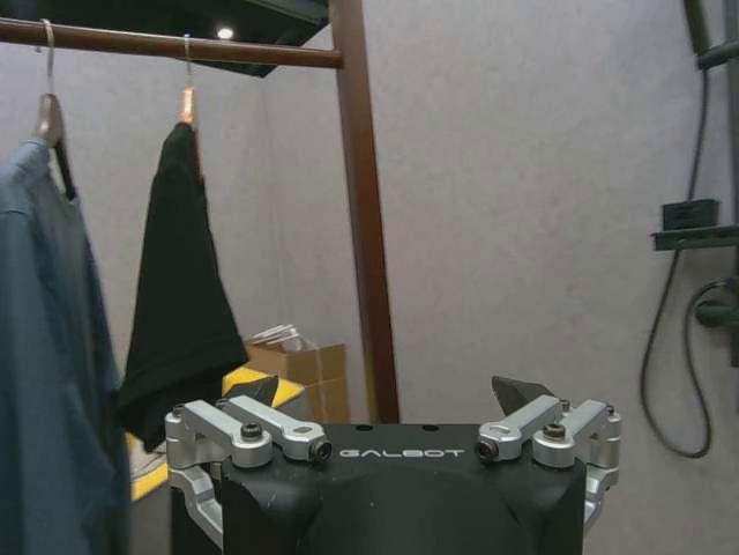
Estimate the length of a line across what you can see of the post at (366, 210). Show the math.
Real size ≈ 4.1 cm
Opposite edges: (351, 212), (380, 210)
Size in pixels = √((380 − 351)² + (212 − 210)²) = 29 px
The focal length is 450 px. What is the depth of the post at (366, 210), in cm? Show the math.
Distance from the camera = focal length × real size ÷ size in pixels = 450 × 4.1 ÷ 29 = 63.6 cm
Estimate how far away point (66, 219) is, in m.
0.413
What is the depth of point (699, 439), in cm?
100.8
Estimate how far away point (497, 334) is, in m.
1.404
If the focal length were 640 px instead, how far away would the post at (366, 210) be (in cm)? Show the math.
Distance from the camera = focal length × real size ÷ size in pixels = 640 × 4.1 ÷ 29 = 90.5 cm
